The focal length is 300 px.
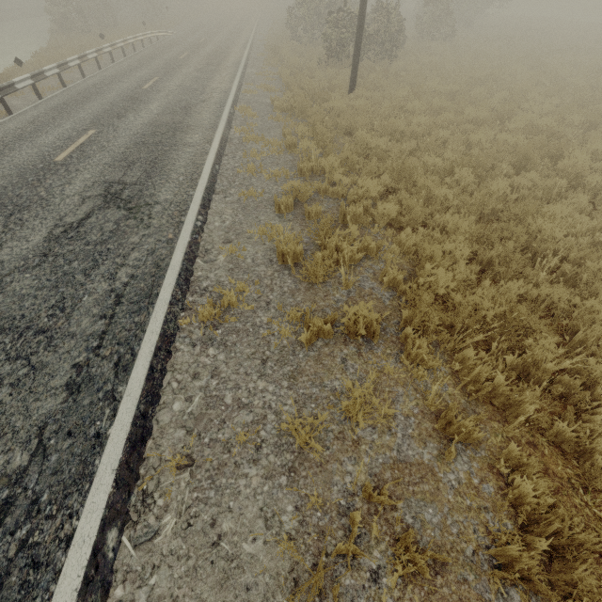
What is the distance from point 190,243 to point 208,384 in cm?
275

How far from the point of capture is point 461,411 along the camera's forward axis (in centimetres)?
339

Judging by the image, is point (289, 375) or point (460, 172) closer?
point (289, 375)

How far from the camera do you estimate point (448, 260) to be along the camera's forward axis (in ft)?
15.3

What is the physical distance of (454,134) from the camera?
899 centimetres

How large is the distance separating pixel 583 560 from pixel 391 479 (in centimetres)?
146

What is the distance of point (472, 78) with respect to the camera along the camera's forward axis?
14734 millimetres

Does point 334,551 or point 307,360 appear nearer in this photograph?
point 334,551

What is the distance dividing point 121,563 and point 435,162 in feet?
28.2

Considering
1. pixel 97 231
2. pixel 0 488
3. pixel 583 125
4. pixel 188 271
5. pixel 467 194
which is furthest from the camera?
pixel 583 125

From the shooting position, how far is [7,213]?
562cm

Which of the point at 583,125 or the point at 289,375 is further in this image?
the point at 583,125

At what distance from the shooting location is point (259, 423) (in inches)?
127

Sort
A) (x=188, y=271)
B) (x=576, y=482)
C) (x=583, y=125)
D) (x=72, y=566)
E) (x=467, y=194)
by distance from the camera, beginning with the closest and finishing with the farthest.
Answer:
(x=72, y=566) → (x=576, y=482) → (x=188, y=271) → (x=467, y=194) → (x=583, y=125)

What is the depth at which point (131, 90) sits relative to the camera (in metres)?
12.1

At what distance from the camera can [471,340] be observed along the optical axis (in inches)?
151

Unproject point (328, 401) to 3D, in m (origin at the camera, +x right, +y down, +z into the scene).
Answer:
(0.31, 1.13, 3.40)

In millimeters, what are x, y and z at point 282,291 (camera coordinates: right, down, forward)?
(-282, -152, 4621)

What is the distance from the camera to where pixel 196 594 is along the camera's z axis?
232 cm

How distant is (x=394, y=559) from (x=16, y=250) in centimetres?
656

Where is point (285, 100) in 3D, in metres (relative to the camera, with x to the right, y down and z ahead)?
(-0.59, -7.68, 11.51)

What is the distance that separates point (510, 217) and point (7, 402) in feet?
26.0
